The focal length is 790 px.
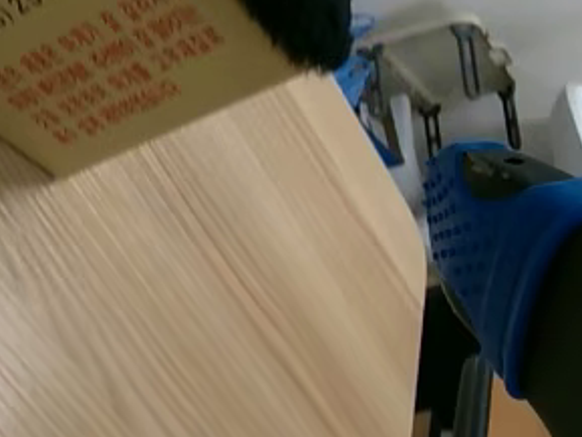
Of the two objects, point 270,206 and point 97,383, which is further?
point 270,206

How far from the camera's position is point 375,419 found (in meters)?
0.420

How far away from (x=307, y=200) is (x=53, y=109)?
217 mm

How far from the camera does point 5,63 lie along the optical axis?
0.214m

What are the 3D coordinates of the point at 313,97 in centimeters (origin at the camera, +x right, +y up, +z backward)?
(1.3, 7.5, -48.7)

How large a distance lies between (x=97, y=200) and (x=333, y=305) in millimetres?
176

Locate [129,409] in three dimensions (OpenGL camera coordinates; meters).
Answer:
(-0.054, -0.063, -0.266)

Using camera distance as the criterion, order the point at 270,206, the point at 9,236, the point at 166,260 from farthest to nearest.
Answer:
the point at 270,206 > the point at 166,260 > the point at 9,236

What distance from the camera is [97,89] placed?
22.2 centimetres

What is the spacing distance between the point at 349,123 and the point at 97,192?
10.79 inches

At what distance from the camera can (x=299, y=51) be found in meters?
0.200

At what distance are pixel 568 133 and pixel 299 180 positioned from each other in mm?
1879

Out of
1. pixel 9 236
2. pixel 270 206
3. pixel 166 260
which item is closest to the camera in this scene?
pixel 9 236

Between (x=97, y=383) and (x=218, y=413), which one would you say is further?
(x=218, y=413)

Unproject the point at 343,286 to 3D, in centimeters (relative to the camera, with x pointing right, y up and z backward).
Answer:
(2.8, -3.6, -43.8)

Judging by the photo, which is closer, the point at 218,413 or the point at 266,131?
the point at 218,413

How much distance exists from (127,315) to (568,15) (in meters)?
2.343

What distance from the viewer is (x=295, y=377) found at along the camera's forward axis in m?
0.362

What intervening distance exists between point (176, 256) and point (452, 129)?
241.1 centimetres

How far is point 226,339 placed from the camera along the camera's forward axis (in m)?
0.324

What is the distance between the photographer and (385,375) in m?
0.448

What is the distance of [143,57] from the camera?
0.691ft

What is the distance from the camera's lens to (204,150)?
0.352 meters
